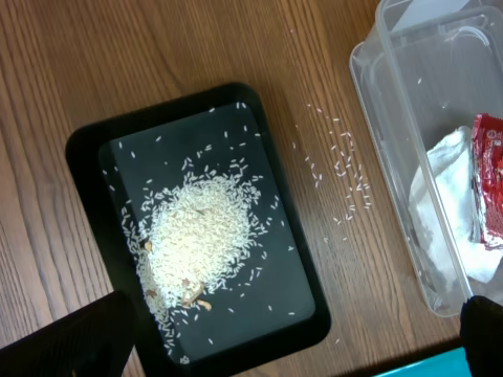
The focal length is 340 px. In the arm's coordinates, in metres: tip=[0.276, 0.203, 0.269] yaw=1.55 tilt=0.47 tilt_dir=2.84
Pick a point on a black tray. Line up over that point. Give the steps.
Black tray: at (254, 334)
Where the gripper would land: (265, 219)
Gap right in the image ≈ -0.011 m
Gap up in the image ≈ -0.125 m
Image right, in the arm's axes = (cos(yaw), sin(yaw)) = (cos(1.55), sin(1.55)) = (0.021, 1.000)
Image up, in the arm's axes = (-sin(yaw), cos(yaw)) = (-1.000, 0.021)
Move = gap right × image right + gap up × image up = -0.011 × (0.021, 1.000) + (-0.125) × (-1.000, 0.021) = (0.125, -0.014) m
Target = tip + move = (0.276, 0.203) + (0.125, -0.014) = (0.401, 0.189) m
Distance to move = √(0.125² + (-0.014)²) = 0.126 m
Lined up before the move (within 0.02 m)? 0.126 ≥ 0.02, so no
